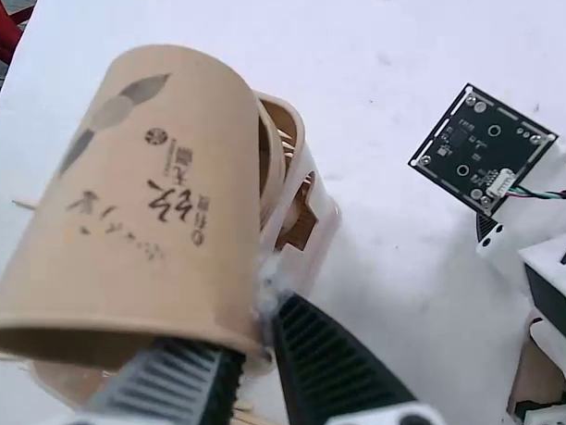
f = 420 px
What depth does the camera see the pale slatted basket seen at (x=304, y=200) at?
The depth is 21.9 cm.
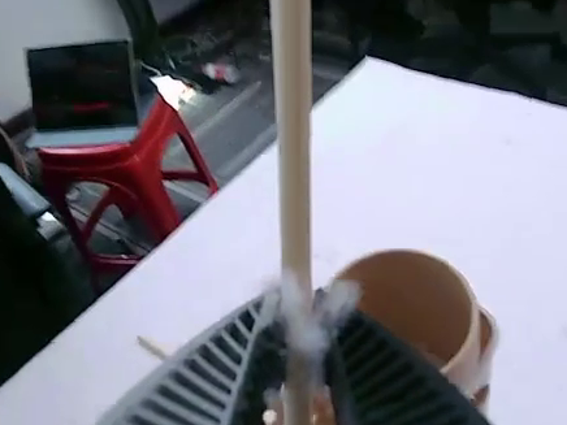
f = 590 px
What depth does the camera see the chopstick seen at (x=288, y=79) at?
The depth is 10.3 cm.
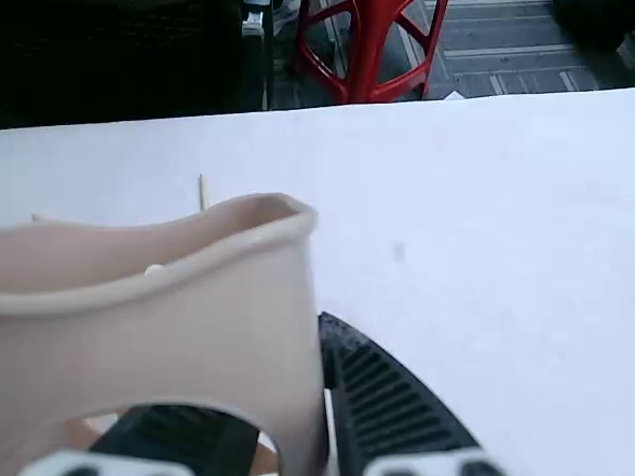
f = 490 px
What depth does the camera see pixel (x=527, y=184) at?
The depth is 46.2 cm.
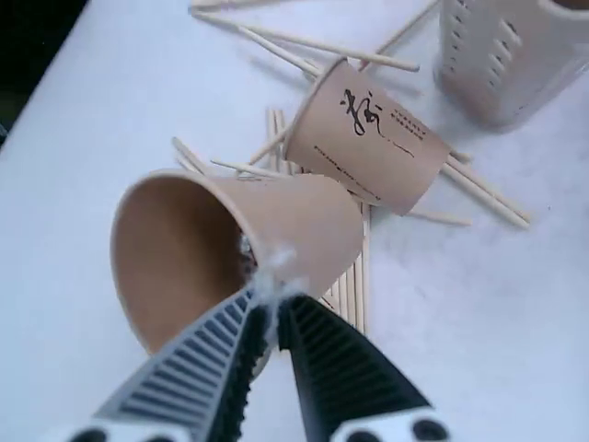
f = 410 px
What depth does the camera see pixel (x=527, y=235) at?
The depth is 26.8 cm.
